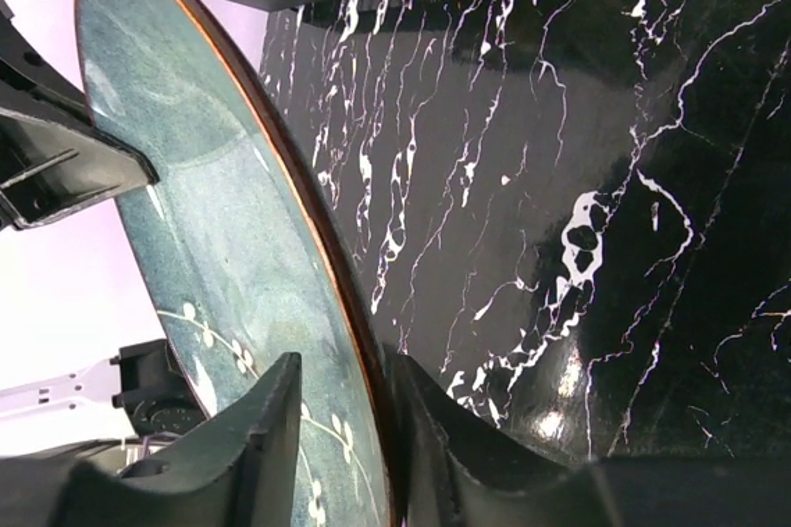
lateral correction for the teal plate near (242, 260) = left
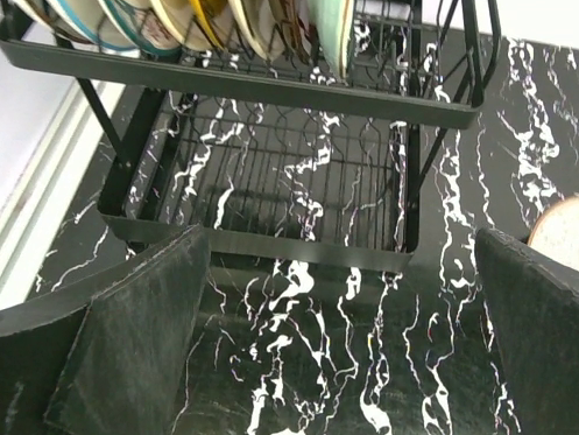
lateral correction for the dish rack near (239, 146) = left
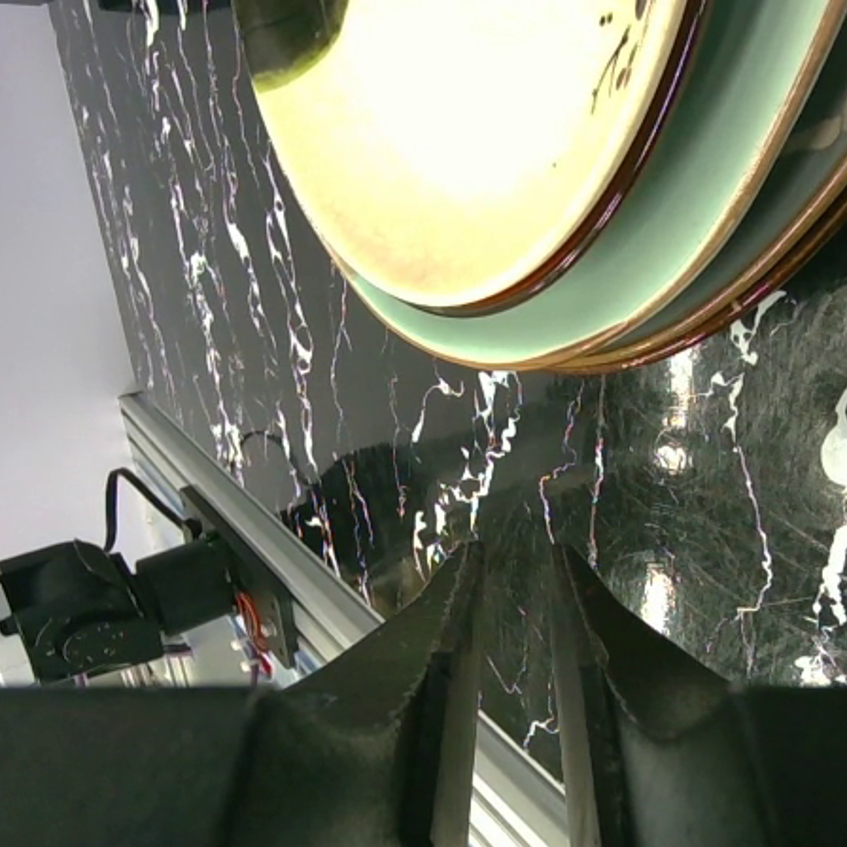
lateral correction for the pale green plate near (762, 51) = right
